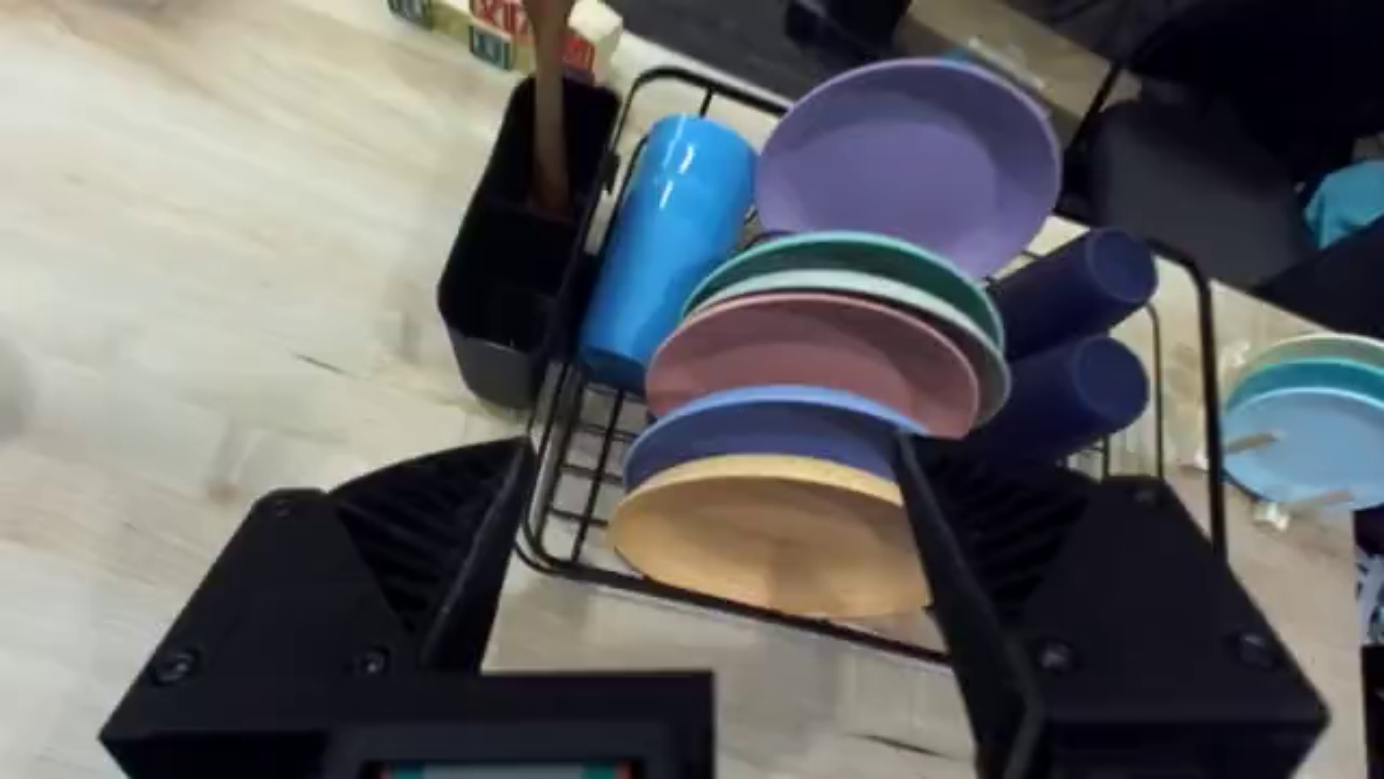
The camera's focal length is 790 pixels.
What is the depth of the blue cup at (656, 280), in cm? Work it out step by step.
Physical size ≈ 16.2 cm
Edges: (618, 386), (715, 124)
Size in pixels = √((715 − 618)² + (386 − 124)²) = 279 px
Distance from the camera = focal length × physical size / size in pixels = 790 × 16.2 / 279 = 45.9 cm
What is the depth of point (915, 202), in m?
0.50
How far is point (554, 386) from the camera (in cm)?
48.5
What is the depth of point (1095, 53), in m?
2.02
